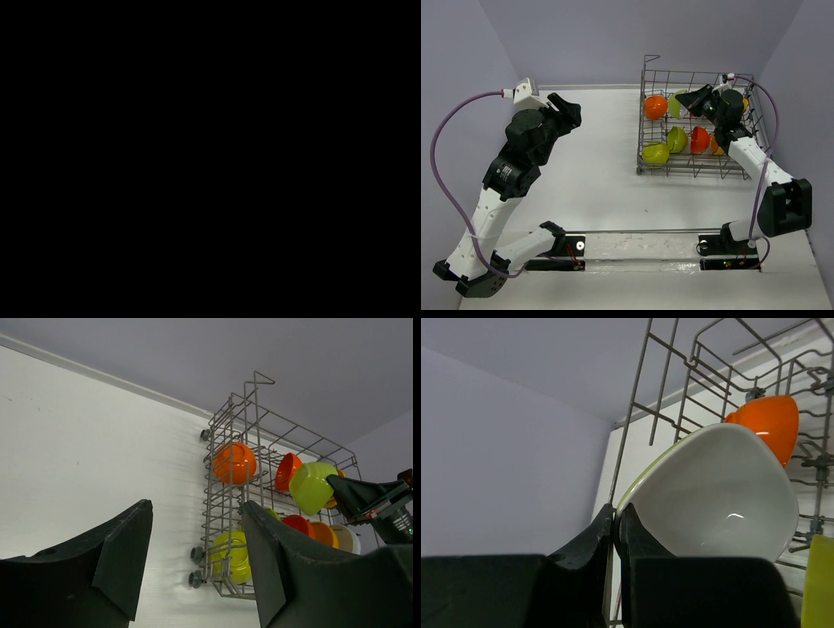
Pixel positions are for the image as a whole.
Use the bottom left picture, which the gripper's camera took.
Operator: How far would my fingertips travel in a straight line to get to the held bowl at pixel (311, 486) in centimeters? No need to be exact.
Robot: approx 35 centimeters
